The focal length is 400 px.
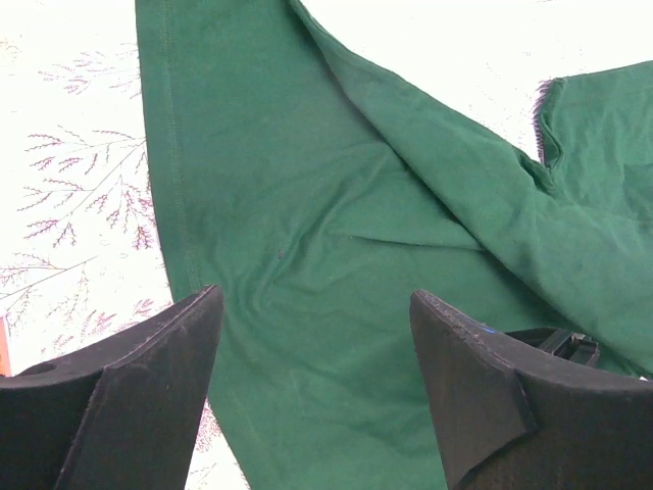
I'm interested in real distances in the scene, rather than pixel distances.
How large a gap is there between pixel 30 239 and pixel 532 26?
42.9 cm

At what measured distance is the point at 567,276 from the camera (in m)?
0.328

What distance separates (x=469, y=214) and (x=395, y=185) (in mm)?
65

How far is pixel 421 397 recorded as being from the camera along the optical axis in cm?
35.9

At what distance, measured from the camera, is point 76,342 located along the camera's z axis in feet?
0.944

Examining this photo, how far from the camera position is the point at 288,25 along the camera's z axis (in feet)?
0.942

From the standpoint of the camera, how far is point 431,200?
0.330 m

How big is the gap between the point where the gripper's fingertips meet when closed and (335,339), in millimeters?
191

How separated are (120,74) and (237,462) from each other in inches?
12.16

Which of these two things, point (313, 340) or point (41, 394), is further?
point (313, 340)

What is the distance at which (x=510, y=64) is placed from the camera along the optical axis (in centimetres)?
33.9

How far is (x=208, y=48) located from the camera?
0.280 metres

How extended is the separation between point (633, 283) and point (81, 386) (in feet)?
1.324

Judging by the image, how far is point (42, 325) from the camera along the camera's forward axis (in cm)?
28.1

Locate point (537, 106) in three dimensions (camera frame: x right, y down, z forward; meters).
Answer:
(0.193, -0.125, 0.350)

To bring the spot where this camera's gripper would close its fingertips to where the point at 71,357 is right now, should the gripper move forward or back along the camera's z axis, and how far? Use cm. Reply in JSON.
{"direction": "back", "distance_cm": 6.7}

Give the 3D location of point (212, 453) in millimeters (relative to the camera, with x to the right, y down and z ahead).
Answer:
(-86, 167, 323)

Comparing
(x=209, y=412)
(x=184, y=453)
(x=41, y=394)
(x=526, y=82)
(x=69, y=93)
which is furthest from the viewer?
(x=526, y=82)

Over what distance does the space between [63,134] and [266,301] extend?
0.183 metres

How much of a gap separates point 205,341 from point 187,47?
232 millimetres

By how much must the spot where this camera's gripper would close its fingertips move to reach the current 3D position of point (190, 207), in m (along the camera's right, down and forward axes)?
(-0.092, -0.048, 0.142)

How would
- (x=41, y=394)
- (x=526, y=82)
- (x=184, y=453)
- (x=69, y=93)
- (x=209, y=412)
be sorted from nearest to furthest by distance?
(x=41, y=394) < (x=184, y=453) < (x=69, y=93) < (x=209, y=412) < (x=526, y=82)

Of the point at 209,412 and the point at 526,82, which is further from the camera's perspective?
the point at 526,82

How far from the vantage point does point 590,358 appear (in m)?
0.255

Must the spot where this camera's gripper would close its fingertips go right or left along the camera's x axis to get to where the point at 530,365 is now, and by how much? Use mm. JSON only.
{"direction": "right", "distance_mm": 43}

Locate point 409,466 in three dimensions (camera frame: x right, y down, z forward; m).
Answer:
(0.084, 0.200, 0.366)

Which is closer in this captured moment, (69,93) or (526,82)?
(69,93)
